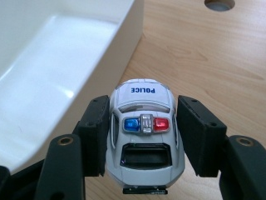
**Question:** Guess how far the spot at 149,106 is from the lens. Measure in centimetres. No need to be exact.
**Answer:** ~10 cm.

**Question:** From the camera, how far is the white toy police car seen at 142,128? Measure in centimetres. No need to be exact.
**Answer:** ~9 cm.

**Question:** How far apart are the spot at 201,163 and the white toy police car seen at 142,128 in real space, point to point? Measure in centimetres. No need to be exact.
**Answer:** ~3 cm.

**Question:** What is the depth value of the spot at 165,78? Measure in centimetres. No need to be exact.
**Answer:** ~25 cm.

**Question:** Farther one, the spot at 95,17 or the spot at 100,88?
**Answer:** The spot at 95,17.

